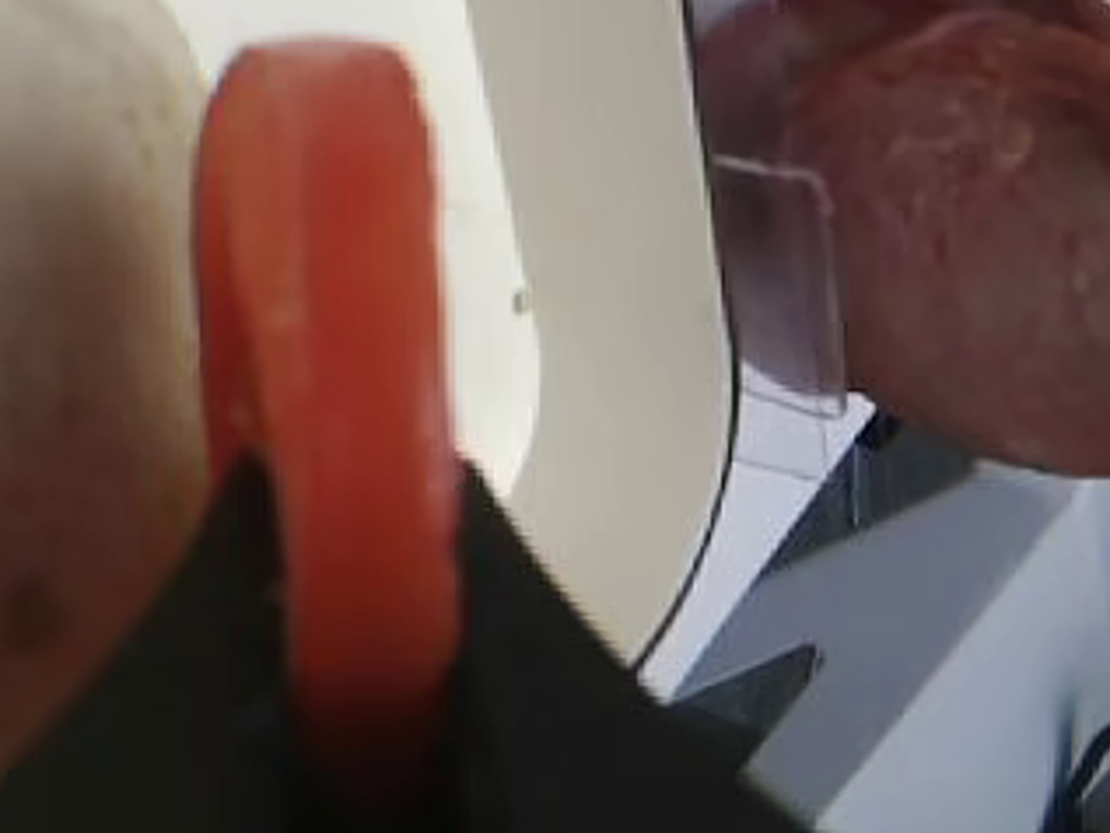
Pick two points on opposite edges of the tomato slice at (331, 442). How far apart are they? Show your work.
True size ~ 4.1 cm
Opposite edges: (299, 42), (359, 785)
Apparent size = sqrt((359 - 299)**2 + (785 - 42)**2) = 745 px
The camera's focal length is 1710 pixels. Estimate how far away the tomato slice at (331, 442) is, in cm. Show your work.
Distance = focal length * true size / apparent size = 1710 * 4.1 / 745 = 9.4 cm
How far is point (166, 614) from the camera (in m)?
0.093
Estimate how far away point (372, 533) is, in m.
0.090
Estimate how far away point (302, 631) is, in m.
0.089
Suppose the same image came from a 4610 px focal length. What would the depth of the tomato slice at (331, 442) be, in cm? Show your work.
Distance = focal length * true size / apparent size = 4610 * 4.1 / 745 = 25.4 cm
